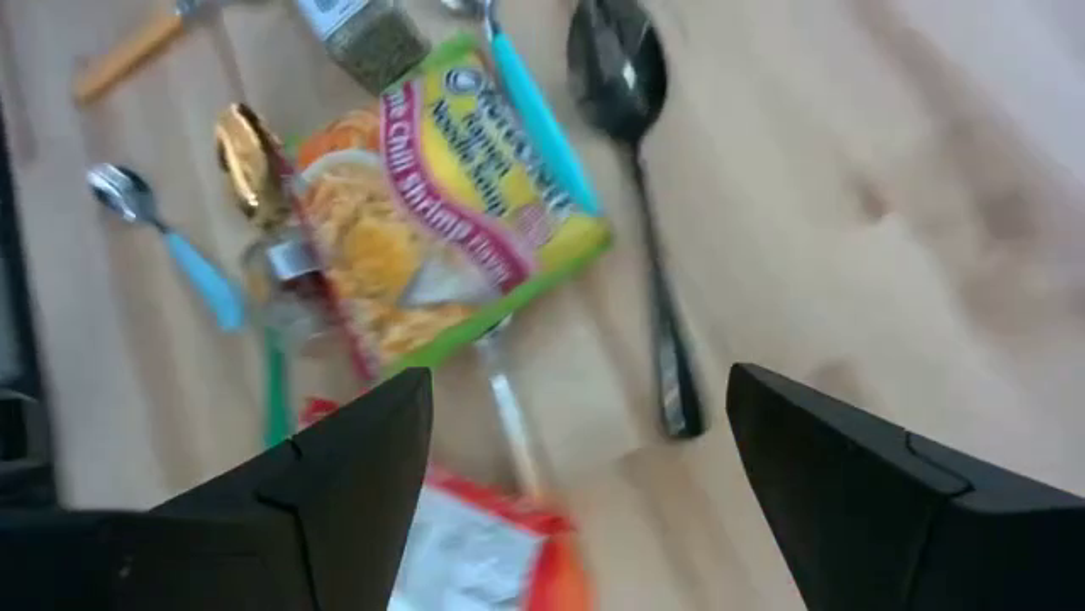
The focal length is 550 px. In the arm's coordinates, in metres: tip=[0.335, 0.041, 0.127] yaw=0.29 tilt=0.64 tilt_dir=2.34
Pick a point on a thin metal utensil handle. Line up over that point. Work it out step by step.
Thin metal utensil handle: at (675, 381)
Spot straight below the gripper: (667, 404)
Gap right in the image ≈ 0.003 m
Gap up in the image ≈ 0.010 m
Image right, in the arm's axes = (cos(yaw), sin(yaw)) = (cos(0.29), sin(0.29)) = (0.958, 0.286)
Image up, in the arm's axes = (-sin(yaw), cos(yaw)) = (-0.286, 0.958)
Move = gap right × image right + gap up × image up = 0.003 × (0.958, 0.286) + 0.010 × (-0.286, 0.958) = (0.000, 0.010) m
Goal = tip + move = (0.335, 0.041) + (0.000, 0.010) = (0.335, 0.051) m
Length of the move = √(0.000² + 0.010²) = 0.010 m
Lined up before moving (within 0.02 m)? 0.010 < 0.02, so yes
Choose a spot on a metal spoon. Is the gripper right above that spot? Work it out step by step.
Metal spoon: at (122, 189)
Spot straight below the gripper: (667, 404)
Gap right in the image ≈ -0.306 m
Gap up in the image ≈ 0.124 m
Image right, in the arm's axes = (cos(yaw), sin(yaw)) = (cos(0.29), sin(0.29)) = (0.958, 0.286)
Image up, in the arm's axes = (-sin(yaw), cos(yaw)) = (-0.286, 0.958)
Move = gap right × image right + gap up × image up = -0.306 × (0.958, 0.286) + 0.124 × (-0.286, 0.958) = (-0.329, 0.031) m
Goal = tip + move = (0.335, 0.041) + (-0.329, 0.031) = (0.006, 0.072) m
Length of the move = √((-0.329)² + 0.031²) = 0.330 m
Lined up (within 0.02 m)? 0.330 ≥ 0.02, so no
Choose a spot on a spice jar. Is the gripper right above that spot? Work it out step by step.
Spice jar: at (367, 33)
Spot straight below the gripper: (667, 404)
Gap right in the image ≈ -0.130 m
Gap up in the image ≈ 0.176 m
Image right, in the arm's axes = (cos(yaw), sin(yaw)) = (cos(0.29), sin(0.29)) = (0.958, 0.286)
Image up, in the arm's axes = (-sin(yaw), cos(yaw)) = (-0.286, 0.958)
Move = gap right × image right + gap up × image up = -0.130 × (0.958, 0.286) + 0.176 × (-0.286, 0.958) = (-0.175, 0.131) m
Goal = tip + move = (0.335, 0.041) + (-0.175, 0.131) = (0.160, 0.172) m
Length of the move = √((-0.175)² + 0.131²) = 0.219 m
Lined up (within 0.02 m)? 0.219 ≥ 0.02, so no
